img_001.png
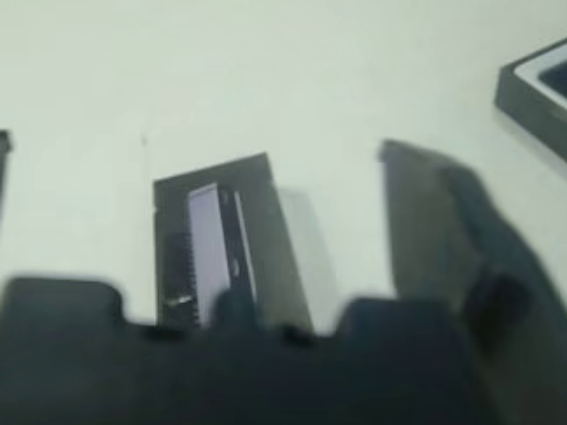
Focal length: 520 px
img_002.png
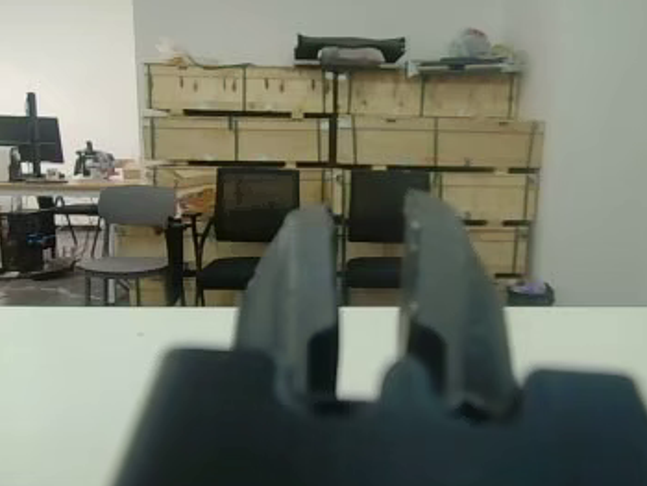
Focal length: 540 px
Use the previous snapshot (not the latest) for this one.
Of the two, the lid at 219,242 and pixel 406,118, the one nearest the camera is the lid at 219,242.
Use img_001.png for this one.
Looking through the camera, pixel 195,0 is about 35.6 cm away.
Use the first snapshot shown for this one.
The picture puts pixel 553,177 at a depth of 21.9 cm.
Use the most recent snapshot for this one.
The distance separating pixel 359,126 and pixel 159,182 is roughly 101.0 cm.
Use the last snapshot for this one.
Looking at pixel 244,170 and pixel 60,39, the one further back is pixel 60,39.
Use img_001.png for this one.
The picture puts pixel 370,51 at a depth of 28.6 cm.
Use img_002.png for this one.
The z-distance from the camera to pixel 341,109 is 274.0 cm.
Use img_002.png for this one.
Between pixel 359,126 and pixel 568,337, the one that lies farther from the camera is pixel 359,126.
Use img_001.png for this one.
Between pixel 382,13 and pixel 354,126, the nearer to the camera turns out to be pixel 354,126.
